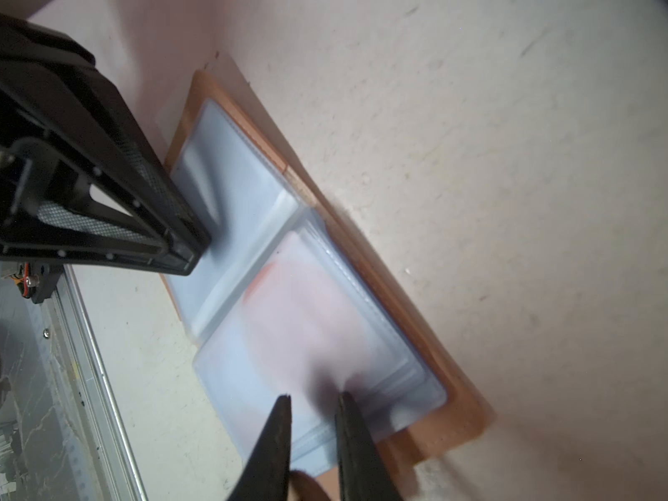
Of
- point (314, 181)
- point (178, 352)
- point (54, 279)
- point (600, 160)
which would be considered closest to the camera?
point (600, 160)

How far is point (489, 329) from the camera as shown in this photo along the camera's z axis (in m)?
0.082

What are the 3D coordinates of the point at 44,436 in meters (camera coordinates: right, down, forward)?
(-0.328, 0.198, 0.295)

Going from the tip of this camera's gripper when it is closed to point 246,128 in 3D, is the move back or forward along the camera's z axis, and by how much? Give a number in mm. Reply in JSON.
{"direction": "forward", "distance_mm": 18}

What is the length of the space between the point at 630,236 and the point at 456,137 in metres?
0.043

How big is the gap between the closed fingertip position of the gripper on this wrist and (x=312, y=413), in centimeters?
1.1

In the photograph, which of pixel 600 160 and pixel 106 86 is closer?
pixel 600 160

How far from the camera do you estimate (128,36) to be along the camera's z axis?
158 mm

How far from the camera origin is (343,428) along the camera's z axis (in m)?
0.078

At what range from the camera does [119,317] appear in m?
0.192

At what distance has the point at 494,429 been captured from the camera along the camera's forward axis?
0.084 meters

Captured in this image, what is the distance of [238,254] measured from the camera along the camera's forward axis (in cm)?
11.7

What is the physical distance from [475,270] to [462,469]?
5.8 cm

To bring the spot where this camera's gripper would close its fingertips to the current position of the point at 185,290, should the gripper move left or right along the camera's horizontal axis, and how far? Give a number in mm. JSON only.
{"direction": "left", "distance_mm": 67}

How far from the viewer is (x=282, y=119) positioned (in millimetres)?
108

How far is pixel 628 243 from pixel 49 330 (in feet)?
1.317

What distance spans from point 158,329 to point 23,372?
330 mm

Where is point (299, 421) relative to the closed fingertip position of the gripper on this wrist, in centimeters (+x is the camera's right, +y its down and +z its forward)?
(-0.6, 1.1, 1.3)

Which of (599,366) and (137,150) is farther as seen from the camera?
(137,150)

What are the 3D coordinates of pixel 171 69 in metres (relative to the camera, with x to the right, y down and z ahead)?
(-0.085, -0.089, 0.141)

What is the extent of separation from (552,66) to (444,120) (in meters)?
0.024

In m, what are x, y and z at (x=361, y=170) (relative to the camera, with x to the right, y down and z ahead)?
(0.009, -0.025, 0.095)

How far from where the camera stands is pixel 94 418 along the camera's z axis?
0.226 metres

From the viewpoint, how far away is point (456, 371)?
0.286ft

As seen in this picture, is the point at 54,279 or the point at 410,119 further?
the point at 54,279

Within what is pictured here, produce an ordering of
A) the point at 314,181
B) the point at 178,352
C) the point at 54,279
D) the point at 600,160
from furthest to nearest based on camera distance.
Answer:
the point at 54,279
the point at 178,352
the point at 314,181
the point at 600,160
